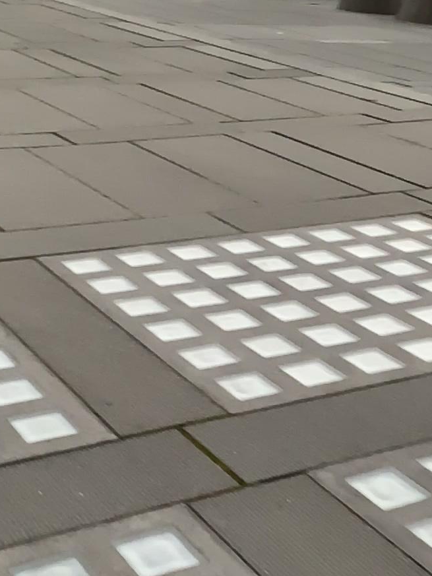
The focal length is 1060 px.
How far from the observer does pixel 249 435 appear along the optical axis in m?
3.22

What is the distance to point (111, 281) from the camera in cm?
444

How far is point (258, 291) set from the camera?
444cm

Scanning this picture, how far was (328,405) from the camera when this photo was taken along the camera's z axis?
3.45 meters

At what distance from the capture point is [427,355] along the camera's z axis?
389 cm

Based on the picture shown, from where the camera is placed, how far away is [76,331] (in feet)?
12.8

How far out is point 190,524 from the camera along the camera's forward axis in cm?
273
